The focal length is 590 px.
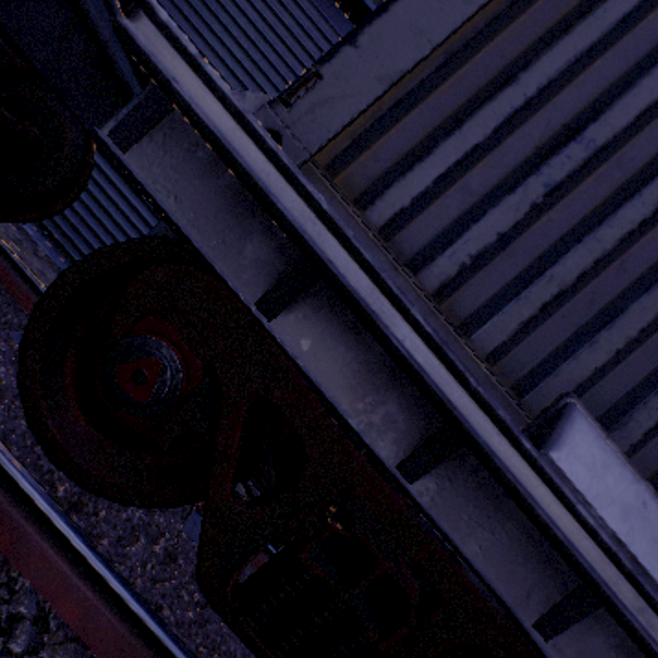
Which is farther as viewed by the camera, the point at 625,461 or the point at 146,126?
the point at 625,461

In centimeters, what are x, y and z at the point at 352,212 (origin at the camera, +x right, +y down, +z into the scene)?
(7, -38, 202)

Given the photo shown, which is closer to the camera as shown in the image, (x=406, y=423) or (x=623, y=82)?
(x=406, y=423)

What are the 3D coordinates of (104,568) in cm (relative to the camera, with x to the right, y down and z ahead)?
(-72, 77, 176)

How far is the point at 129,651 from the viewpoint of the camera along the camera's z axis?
1762mm

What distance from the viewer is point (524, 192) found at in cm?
209

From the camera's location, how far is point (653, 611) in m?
1.88

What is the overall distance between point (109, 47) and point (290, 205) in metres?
1.21

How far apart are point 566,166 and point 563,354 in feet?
2.07

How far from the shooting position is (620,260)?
7.06 feet

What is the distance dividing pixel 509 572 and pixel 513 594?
76 mm

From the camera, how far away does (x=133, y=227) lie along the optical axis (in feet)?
22.7

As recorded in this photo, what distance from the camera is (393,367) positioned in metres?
1.94

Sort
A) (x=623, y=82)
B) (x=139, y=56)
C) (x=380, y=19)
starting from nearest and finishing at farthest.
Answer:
(x=139, y=56) → (x=380, y=19) → (x=623, y=82)

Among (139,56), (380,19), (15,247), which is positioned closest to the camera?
(139,56)

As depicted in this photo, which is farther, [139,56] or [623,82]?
[623,82]

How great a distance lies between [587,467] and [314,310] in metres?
1.01

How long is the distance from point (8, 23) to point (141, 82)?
1.73ft

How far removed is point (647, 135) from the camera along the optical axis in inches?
85.7

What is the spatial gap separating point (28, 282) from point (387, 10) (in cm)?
289

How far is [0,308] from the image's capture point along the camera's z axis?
3.50 meters

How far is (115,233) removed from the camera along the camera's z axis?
688cm

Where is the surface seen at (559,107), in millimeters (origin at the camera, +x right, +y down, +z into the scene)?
(765, -736, 2148)
